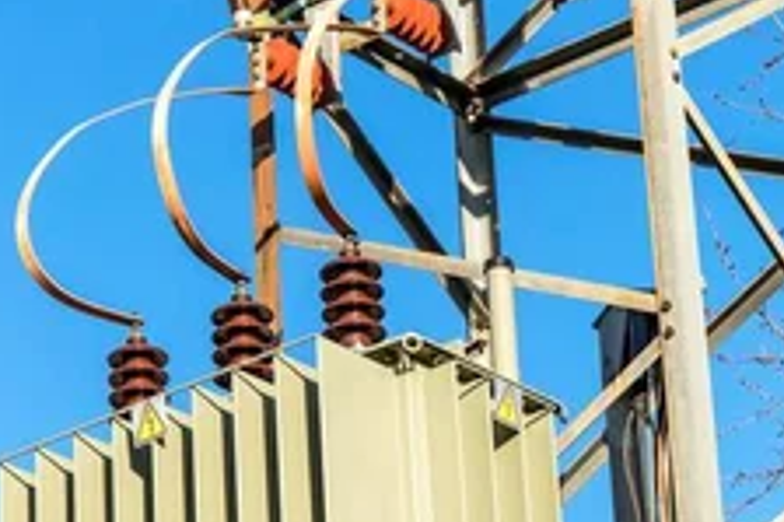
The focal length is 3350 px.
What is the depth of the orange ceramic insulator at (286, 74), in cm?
1129.7
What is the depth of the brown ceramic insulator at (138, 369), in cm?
992.2
